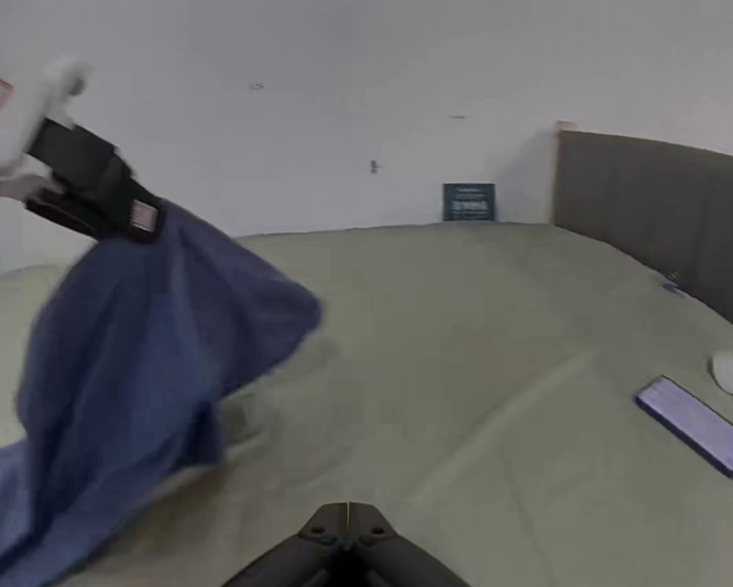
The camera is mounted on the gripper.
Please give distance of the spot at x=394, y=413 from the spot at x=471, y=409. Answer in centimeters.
8.5

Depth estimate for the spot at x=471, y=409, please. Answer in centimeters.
40.5

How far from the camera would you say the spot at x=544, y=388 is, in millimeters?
428

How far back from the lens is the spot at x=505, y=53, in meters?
1.063

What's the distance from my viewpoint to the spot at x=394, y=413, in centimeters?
40.8

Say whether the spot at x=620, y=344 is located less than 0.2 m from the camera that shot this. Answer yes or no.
no

